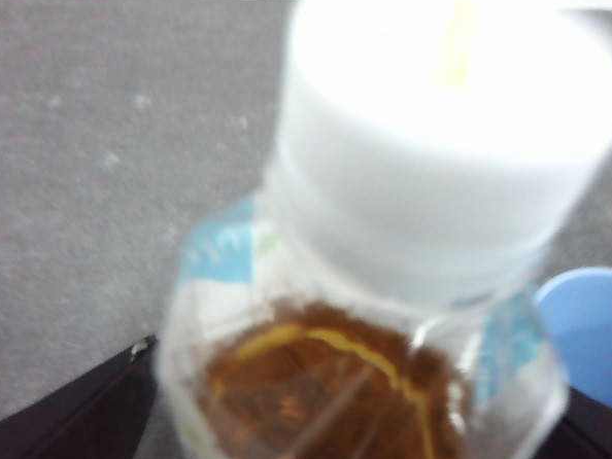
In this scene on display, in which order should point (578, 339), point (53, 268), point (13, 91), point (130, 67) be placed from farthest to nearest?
point (130, 67)
point (13, 91)
point (53, 268)
point (578, 339)

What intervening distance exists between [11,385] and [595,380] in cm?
26.3

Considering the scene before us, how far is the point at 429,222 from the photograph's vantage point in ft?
1.183

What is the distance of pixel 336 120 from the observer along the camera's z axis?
387 mm

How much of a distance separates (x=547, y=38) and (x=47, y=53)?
51.1 cm

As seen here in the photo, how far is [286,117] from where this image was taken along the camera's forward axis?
40.5cm

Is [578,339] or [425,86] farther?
[425,86]

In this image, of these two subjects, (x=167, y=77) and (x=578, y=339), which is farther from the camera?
(x=167, y=77)

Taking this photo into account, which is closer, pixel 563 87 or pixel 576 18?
pixel 563 87

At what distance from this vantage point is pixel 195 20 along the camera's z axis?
493mm

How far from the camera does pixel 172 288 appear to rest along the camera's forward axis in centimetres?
27.4

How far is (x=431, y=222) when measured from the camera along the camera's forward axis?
36.1 centimetres

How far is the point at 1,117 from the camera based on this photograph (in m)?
0.360

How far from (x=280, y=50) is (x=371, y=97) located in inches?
5.03

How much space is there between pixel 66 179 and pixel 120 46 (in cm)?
18.2

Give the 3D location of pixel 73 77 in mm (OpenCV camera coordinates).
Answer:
(-197, -129, 405)

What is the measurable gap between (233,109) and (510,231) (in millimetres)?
245

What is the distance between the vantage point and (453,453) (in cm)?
15.2

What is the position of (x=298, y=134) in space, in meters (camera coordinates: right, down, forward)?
(-0.006, -0.080, 0.393)

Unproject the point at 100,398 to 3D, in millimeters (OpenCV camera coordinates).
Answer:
(-41, 34, 93)

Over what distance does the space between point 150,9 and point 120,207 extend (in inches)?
11.33

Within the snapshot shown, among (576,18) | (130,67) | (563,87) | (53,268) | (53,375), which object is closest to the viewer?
(53,375)

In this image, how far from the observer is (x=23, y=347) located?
24.2cm
